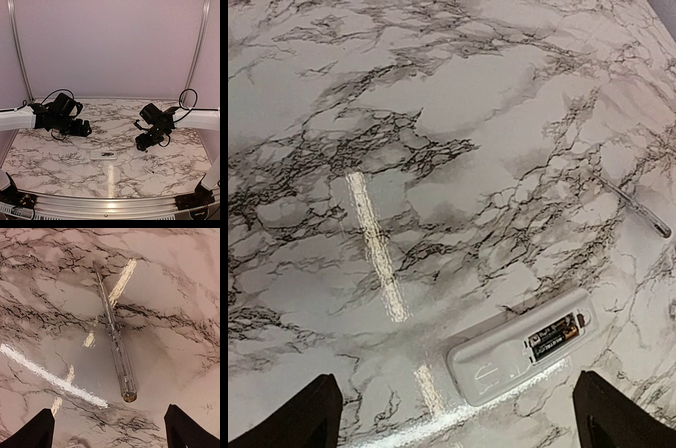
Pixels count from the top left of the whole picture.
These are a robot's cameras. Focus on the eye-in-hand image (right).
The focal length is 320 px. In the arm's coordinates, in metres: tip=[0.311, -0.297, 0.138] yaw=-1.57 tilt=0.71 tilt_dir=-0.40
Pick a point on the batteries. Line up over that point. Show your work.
Batteries: pixel (553, 338)
Going straight down, the gripper lands at: (401, 343)
Error right in the image ≈ 0.115 m
Error up in the image ≈ -0.002 m
Image right, in the arm's axes = (cos(yaw), sin(yaw)) = (cos(-1.57), sin(-1.57)) = (0.001, -1.000)
Image up, in the arm's axes = (-sin(yaw), cos(yaw)) = (1.000, 0.001)
Move = error right * image right + error up * image up = 0.115 * (0.001, -1.000) + (-0.002) * (1.000, 0.001) = (-0.002, -0.115) m
Goal = tip + move = (0.311, -0.297) + (-0.002, -0.115) = (0.309, -0.412) m
Distance to move = sqrt((-0.002)^2 + (-0.115)^2) = 0.115 m
Lined up before the move (within 0.02 m)? 0.115 >= 0.02, so no
